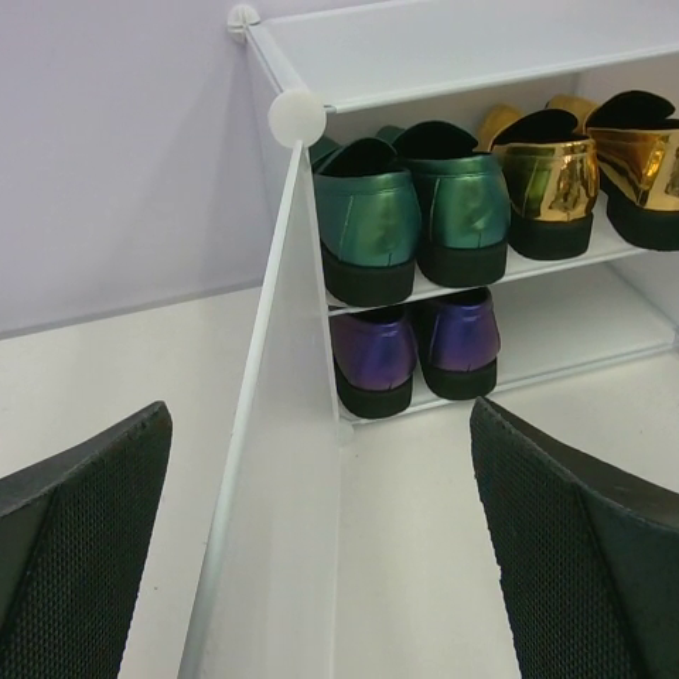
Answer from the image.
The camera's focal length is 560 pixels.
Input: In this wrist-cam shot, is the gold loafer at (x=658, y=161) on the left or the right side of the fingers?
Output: right
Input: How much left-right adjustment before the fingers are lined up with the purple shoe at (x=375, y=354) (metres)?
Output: 0.051 m to the right
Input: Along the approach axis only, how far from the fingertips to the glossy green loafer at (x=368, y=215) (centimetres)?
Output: 26.0 cm
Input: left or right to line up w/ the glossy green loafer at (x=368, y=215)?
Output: right
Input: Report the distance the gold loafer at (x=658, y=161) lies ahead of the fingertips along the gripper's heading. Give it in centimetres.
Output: 32.4 cm
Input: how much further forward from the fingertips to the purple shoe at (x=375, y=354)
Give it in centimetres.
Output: 23.6 cm
